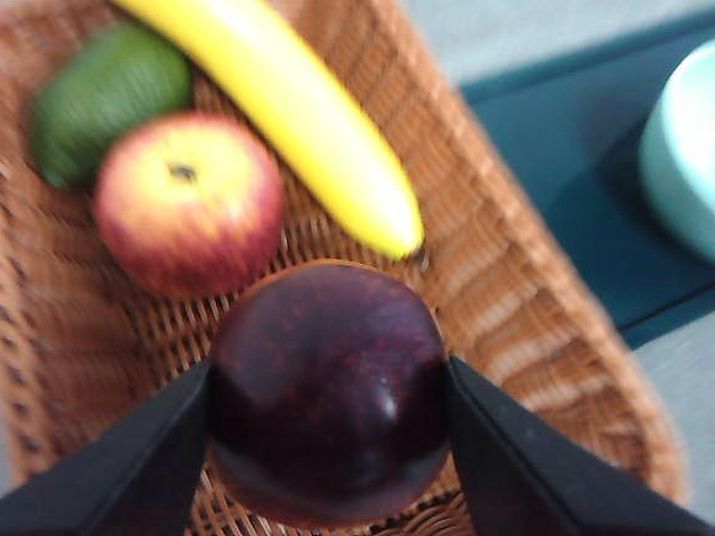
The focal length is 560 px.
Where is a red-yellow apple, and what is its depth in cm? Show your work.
Location: (190, 203)
Edge pixels: (94, 205), (282, 205)
Size in pixels = 282 - 94 = 188 px
Physical size ≈ 6.7 cm
Distance = focal length · physical size / size in pixels = 560 · 6.7 / 188 = 20.0 cm
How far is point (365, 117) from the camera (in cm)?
27.3
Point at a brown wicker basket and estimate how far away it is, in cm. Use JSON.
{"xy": [83, 344], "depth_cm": 20.9}
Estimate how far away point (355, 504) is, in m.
0.11
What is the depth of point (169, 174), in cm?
19.4
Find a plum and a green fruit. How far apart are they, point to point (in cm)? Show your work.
Plum: at (329, 425), depth ≈ 10.2 cm
Green fruit: at (130, 77), depth ≈ 23.0 cm
Offset in the image plane ≈ 13.0 cm
Depth offset = 23.0 - 10.2 = 12.8 cm
Distance = √(offset in the image plane² + depth offset²) = √(13.0² + 12.8²) = 18.2 cm
